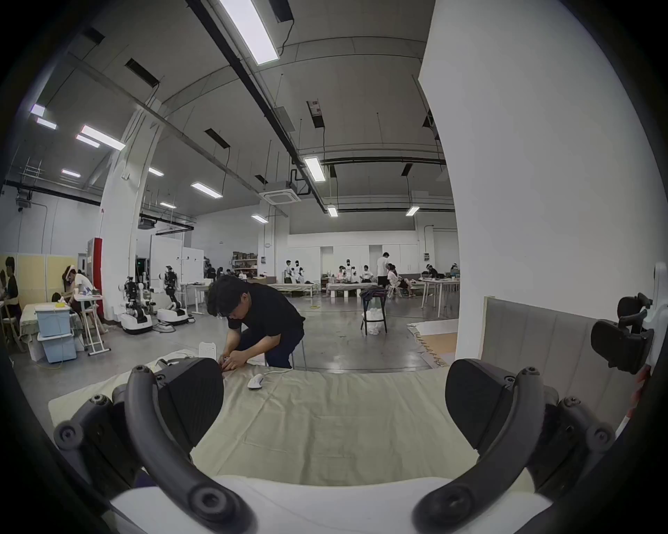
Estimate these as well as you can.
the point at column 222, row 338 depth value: 2.69 meters.
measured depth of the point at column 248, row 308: 1.09 meters.
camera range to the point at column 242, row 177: 7.32 meters.
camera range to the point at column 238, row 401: 0.65 meters.
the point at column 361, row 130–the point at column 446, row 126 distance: 4.96 meters.
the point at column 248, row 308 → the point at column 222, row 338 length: 2.22 meters.
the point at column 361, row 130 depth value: 5.10 meters.
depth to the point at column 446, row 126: 1.19 meters.
